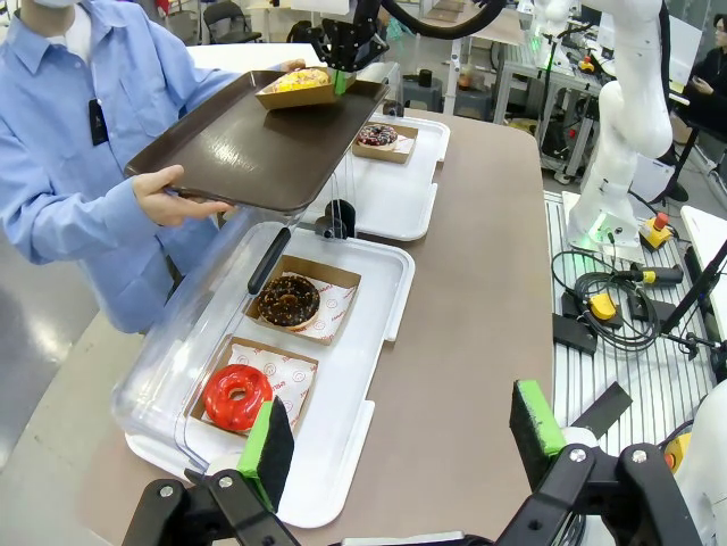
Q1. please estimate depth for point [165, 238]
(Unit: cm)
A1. 65.2 cm.

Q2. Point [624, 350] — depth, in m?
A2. 0.745 m.

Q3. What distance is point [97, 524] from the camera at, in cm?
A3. 38.6 cm.

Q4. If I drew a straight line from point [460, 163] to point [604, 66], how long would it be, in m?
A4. 1.875 m.

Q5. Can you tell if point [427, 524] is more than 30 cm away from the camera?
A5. Yes.

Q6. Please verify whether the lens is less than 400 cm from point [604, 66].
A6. Yes.

